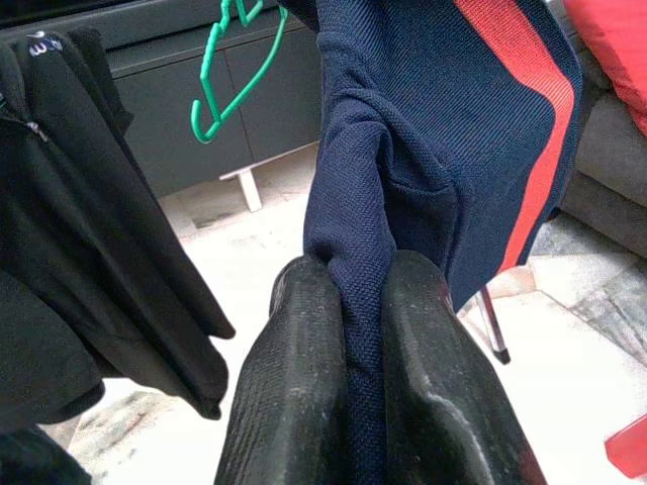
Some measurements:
Give the depth of the surface at (366, 429) relative to the camera. 68mm
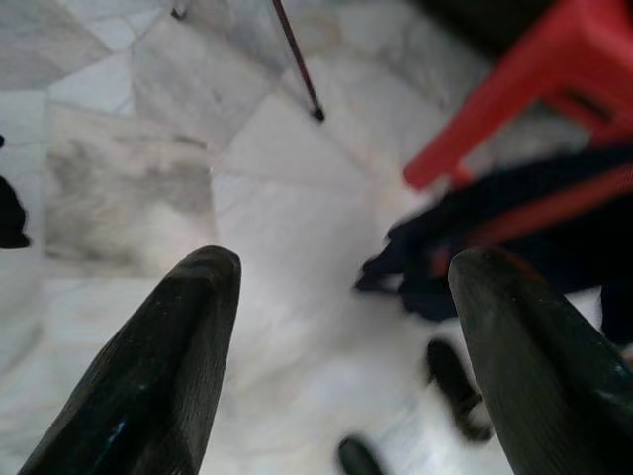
Give the depth of the surface at (258, 158) relative to the camera. 774mm
